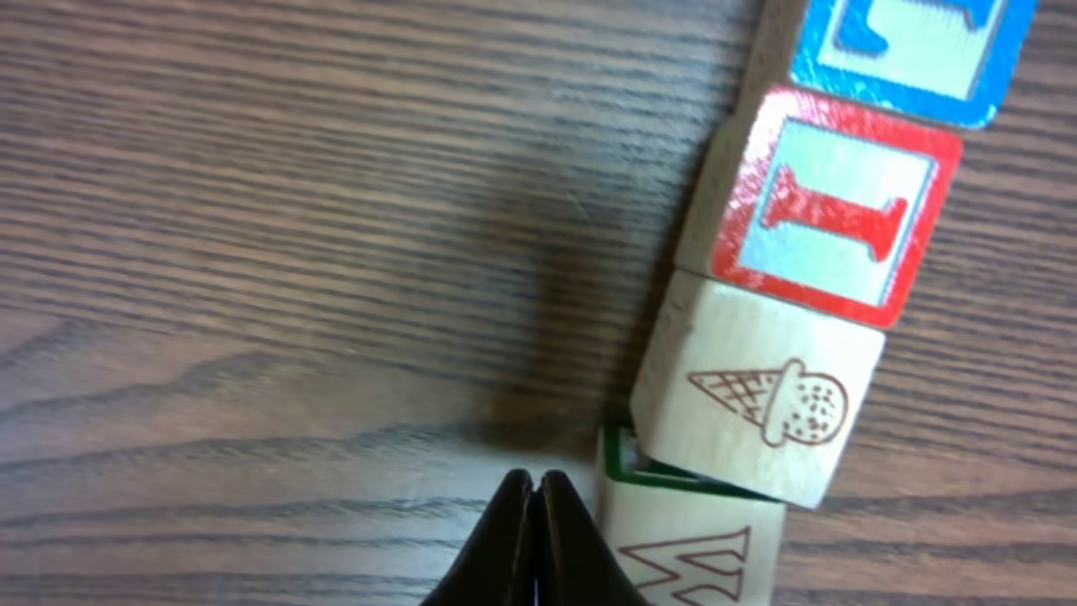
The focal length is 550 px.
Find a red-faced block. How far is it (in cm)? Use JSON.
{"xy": [828, 175], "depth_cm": 8.0}
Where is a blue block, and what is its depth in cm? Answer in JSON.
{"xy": [832, 74], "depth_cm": 7.9}
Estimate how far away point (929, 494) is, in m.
0.114
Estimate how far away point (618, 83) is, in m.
0.110
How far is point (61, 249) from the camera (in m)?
0.124
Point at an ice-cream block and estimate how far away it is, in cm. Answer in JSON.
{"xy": [753, 381], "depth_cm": 8.4}
